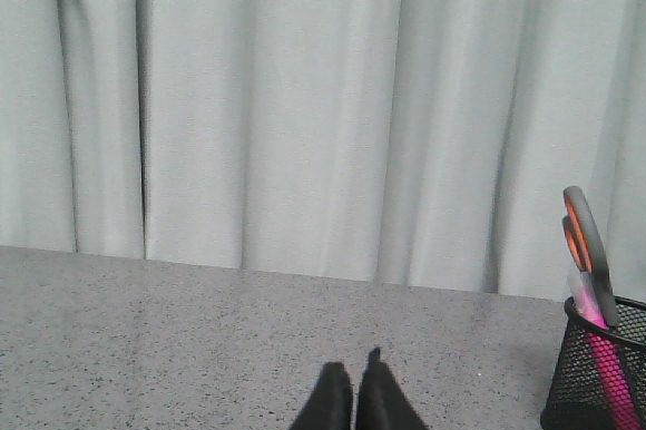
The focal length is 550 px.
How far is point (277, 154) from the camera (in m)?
0.62
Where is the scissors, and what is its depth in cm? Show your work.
Position in the image: (585, 244)
Edge pixels: (566, 189), (613, 326)
Size in the image = sqrt((613 - 566)^2 + (326 - 189)^2) = 145 px
True size: about 10.3 cm
Distance from the camera = focal length * true size / size in the image = 550 * 10.3 / 145 = 39.1 cm
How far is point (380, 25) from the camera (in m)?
0.55
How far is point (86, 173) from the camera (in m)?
0.59
